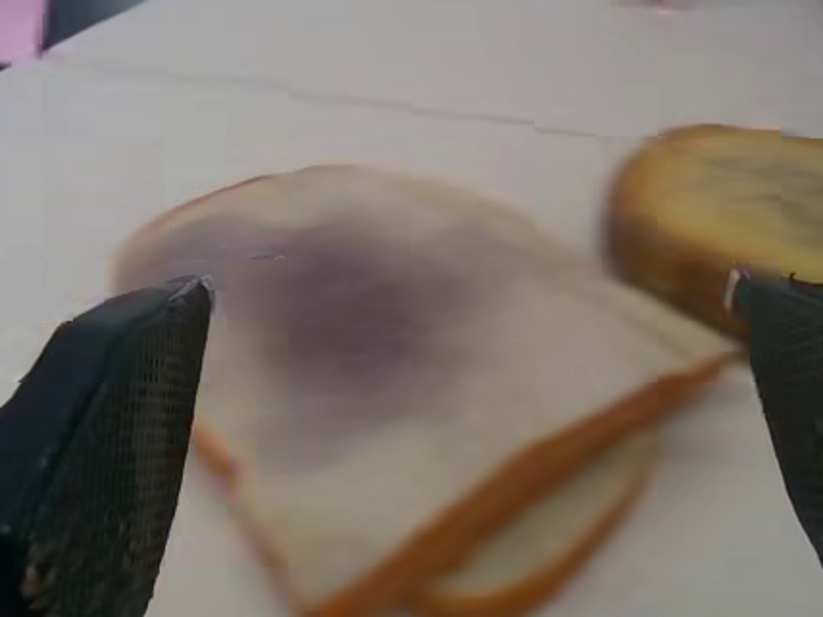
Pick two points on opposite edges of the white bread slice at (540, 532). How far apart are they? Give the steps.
True size ~ 1.7 cm
Opposite edges: (522, 509), (572, 575)
Size in the image = sqrt((572 - 522)**2 + (575 - 509)**2) = 83 px
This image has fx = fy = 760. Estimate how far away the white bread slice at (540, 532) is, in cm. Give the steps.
Depth = focal length * true size / size in the image = 760 * 1.7 / 83 = 15.6 cm
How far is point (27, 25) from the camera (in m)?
0.755
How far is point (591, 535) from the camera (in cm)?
16.3
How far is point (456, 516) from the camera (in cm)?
15.1
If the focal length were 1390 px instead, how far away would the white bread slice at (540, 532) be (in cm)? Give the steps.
Depth = focal length * true size / size in the image = 1390 * 1.7 / 83 = 28.5 cm
